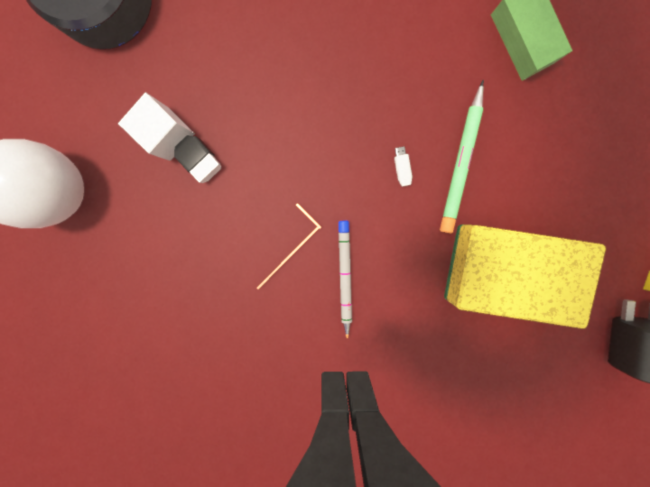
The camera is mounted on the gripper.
range to the hex key @ column 297, row 247	26 cm.
viewer distance to the plug @ column 403, row 167	25 cm.
point-to-point distance the block @ column 154, row 127–the ball @ column 36, row 185	9 cm.
estimated 3D distance, the plug @ column 403, row 167 to the pen @ column 345, row 275	10 cm.
camera depth of the point at column 424, row 454	28 cm.
the pen @ column 345, row 275 distance from lens	26 cm.
the block @ column 154, row 127 depth estimate	23 cm.
3D dist the hex key @ column 297, row 247 to the sponge @ column 524, row 275	18 cm.
